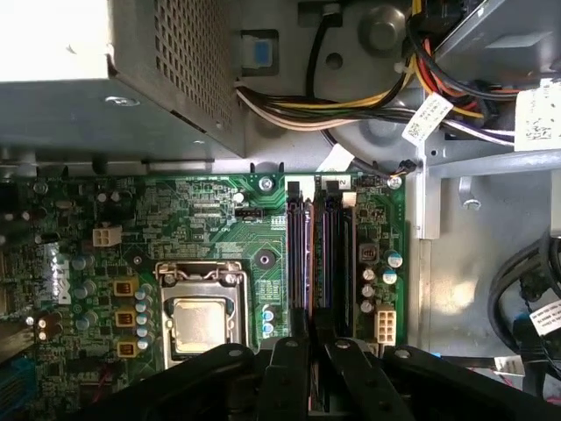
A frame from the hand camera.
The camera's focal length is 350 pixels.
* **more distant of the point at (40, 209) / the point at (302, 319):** the point at (40, 209)
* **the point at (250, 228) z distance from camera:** 19.9 centimetres
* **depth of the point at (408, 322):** 21.1 centimetres
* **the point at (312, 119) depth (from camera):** 19.1 centimetres
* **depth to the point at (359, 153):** 20.4 centimetres
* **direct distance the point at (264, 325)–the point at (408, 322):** 8.9 centimetres
